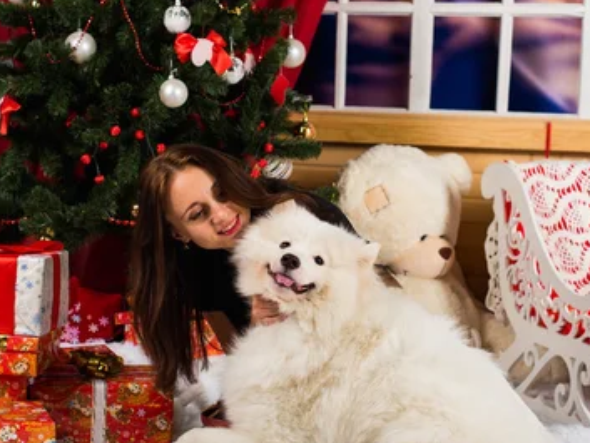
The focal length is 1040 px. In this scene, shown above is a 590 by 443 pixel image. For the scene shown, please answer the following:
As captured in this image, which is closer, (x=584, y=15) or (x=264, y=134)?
(x=264, y=134)

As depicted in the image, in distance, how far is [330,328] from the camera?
1.69m

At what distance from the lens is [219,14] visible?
2.65 metres

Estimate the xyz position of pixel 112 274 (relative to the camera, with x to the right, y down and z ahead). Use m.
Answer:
(-0.56, 0.16, 3.19)

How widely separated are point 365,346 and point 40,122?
1375mm

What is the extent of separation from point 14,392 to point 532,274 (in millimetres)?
1304

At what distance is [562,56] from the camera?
3.34m

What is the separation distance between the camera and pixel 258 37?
9.22ft

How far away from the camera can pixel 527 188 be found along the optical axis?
9.20 ft

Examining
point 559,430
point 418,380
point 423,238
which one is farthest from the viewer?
point 423,238

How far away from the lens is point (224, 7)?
2.70 m

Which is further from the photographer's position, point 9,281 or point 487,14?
point 487,14

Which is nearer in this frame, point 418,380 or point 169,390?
point 418,380

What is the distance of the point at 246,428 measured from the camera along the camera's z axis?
5.58 ft

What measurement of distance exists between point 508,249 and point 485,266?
1.85ft

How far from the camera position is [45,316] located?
202 cm

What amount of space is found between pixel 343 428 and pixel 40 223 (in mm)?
1199

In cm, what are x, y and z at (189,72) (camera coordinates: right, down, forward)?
(-26, -37, 259)

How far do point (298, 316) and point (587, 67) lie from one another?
195cm

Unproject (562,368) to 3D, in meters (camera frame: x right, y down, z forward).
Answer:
(0.73, 0.40, 2.84)

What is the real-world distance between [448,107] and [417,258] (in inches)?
27.6

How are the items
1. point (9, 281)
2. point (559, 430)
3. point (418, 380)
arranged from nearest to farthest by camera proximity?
1. point (418, 380)
2. point (9, 281)
3. point (559, 430)

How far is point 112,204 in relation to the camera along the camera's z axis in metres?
2.60
